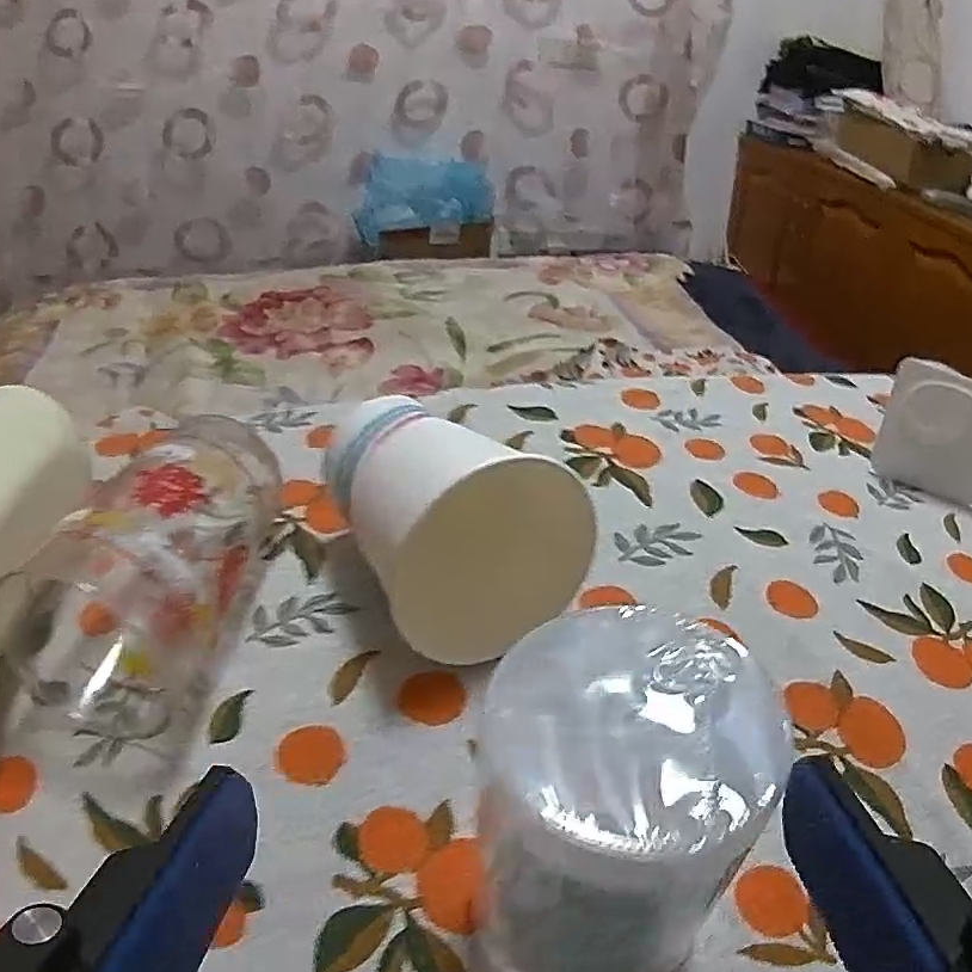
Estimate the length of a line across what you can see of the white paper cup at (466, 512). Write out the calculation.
Actual size ≈ 6.3 cm
Edges: (367, 559), (565, 466)
Size in pixels = √((565 − 367)² + (559 − 466)²) = 219 px
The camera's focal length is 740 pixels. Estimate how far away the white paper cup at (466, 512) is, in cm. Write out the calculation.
Distance from the camera = focal length × actual size / size in pixels = 740 × 6.3 / 219 = 21.3 cm
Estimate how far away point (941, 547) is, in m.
0.300
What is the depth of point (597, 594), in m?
0.265
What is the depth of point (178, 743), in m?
0.203
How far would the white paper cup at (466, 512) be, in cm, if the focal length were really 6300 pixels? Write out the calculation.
Distance from the camera = focal length × actual size / size in pixels = 6300 × 6.3 / 219 = 181.2 cm
